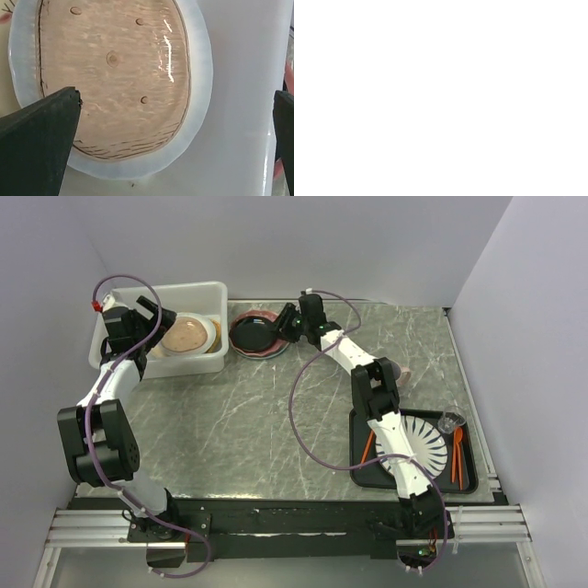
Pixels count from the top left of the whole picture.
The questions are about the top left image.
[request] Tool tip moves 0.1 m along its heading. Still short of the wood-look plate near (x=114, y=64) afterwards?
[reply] nope
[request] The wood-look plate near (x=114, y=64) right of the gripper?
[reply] nope
